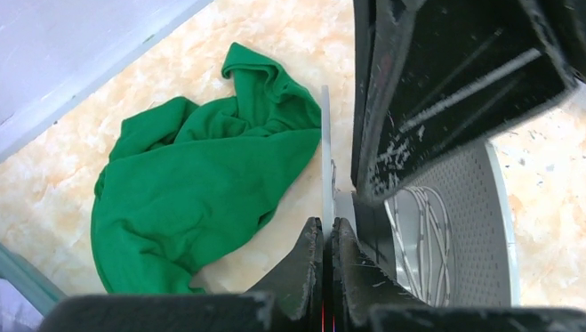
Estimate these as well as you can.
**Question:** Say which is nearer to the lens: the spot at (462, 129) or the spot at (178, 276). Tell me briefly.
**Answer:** The spot at (462, 129) is in front.

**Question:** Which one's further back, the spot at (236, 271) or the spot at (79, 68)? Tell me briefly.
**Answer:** Probably the spot at (79, 68).

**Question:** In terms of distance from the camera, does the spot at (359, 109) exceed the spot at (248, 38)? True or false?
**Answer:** false

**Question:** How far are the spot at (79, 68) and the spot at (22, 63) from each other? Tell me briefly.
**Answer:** Roughly 5.8 cm in a straight line.

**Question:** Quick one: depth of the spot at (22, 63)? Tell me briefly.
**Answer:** 44.9 cm, roughly.

